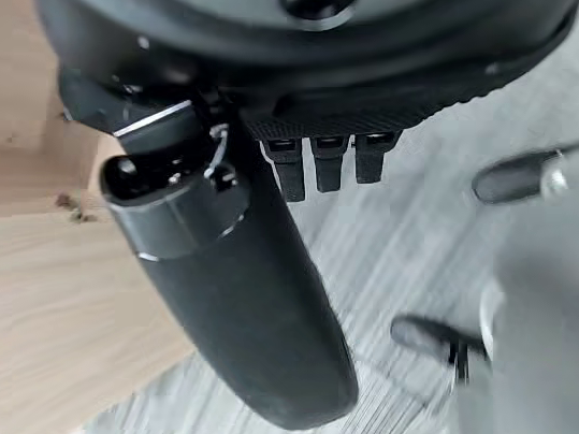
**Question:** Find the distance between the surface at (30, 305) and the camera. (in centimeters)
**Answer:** From where the picture was taken, the surface at (30, 305) is about 51 centimeters away.

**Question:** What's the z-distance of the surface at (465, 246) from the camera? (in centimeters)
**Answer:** In this image, the depth of the surface at (465, 246) is roughly 55 centimeters.

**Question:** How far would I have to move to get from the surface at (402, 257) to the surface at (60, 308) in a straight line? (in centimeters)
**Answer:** Between the surface at (402, 257) and the surface at (60, 308), the distance is 60 centimeters.

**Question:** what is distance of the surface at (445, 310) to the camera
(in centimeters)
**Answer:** From the lens, the surface at (445, 310) is about 58 centimeters away.

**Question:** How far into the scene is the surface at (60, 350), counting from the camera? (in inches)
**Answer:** The surface at (60, 350) is at a depth of 20 inches.

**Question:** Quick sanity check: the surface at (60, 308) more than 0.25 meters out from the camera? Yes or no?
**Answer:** yes

